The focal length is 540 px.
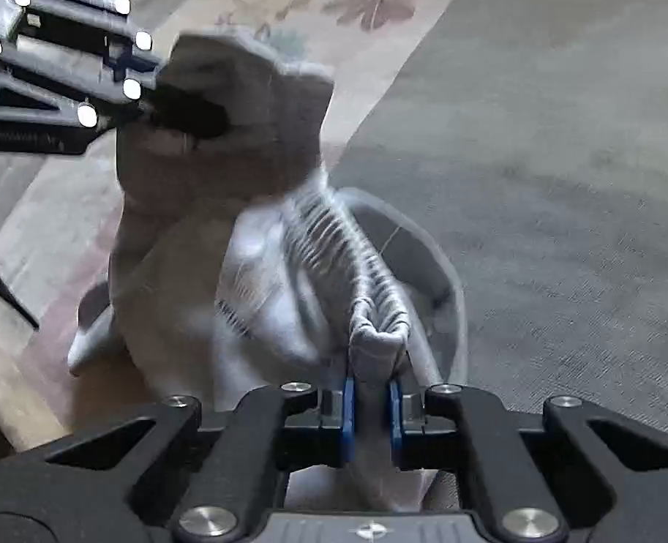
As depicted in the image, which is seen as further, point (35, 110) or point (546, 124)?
point (546, 124)

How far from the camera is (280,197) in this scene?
0.627 ft

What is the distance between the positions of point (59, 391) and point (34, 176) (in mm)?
274

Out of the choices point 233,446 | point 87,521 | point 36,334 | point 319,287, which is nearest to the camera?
point 87,521

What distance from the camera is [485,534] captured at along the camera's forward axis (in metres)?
0.057

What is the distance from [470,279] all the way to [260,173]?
0.110 metres

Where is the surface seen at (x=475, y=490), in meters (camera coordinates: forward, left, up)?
(0.069, -0.019, -0.030)

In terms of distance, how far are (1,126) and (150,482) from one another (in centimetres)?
14.6

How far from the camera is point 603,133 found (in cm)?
25.4

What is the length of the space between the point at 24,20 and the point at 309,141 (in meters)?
0.137

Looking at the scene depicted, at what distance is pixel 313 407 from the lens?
105 mm

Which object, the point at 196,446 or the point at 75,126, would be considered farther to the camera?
the point at 75,126

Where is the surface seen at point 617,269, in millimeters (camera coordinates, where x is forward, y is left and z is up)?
(217, -124, -1)

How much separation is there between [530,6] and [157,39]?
0.395 meters

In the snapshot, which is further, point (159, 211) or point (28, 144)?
point (159, 211)

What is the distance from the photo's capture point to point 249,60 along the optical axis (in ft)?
0.585

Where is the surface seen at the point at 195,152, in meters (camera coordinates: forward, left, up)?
(0.201, 0.053, 0.045)

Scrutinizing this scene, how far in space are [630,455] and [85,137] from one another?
19.0 centimetres

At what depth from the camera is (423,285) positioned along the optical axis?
22.8 cm

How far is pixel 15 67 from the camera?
6.81 inches

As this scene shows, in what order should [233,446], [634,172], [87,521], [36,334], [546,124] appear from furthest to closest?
[36,334] → [546,124] → [634,172] → [233,446] → [87,521]

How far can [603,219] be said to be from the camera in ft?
0.759

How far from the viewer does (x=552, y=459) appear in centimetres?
8.3
